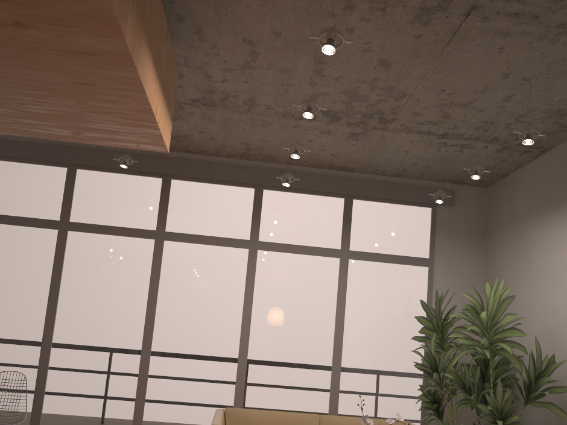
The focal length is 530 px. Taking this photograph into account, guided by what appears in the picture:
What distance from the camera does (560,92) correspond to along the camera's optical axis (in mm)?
3986

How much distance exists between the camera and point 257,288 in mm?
5758

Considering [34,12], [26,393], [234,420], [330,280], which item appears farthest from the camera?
[330,280]

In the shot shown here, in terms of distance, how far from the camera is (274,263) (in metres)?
5.83

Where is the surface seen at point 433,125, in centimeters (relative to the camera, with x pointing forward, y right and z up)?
(473, 131, 75)

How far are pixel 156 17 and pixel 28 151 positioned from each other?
11.9ft

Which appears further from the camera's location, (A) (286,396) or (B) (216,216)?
(B) (216,216)

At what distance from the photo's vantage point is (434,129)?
15.8 feet

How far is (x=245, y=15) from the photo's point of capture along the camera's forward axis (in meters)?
3.44

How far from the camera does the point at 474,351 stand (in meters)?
4.31

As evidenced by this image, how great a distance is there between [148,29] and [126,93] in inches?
13.0

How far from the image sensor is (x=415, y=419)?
5.57 metres

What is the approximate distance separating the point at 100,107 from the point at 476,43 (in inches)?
91.7

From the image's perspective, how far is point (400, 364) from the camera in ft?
18.7

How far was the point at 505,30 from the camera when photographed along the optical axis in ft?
10.9

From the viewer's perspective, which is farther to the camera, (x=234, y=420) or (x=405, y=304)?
(x=405, y=304)

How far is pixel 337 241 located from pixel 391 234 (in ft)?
2.05

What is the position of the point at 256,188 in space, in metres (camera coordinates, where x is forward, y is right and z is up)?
(6.01, -0.30, 0.26)

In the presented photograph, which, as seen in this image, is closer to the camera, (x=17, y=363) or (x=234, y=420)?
(x=234, y=420)

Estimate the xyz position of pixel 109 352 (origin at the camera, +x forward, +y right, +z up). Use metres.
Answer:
(5.47, -1.83, -1.47)

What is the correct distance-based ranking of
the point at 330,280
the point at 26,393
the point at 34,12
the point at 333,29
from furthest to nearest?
the point at 330,280 → the point at 26,393 → the point at 333,29 → the point at 34,12

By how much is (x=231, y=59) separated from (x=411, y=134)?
188 centimetres

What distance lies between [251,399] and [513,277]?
9.81ft
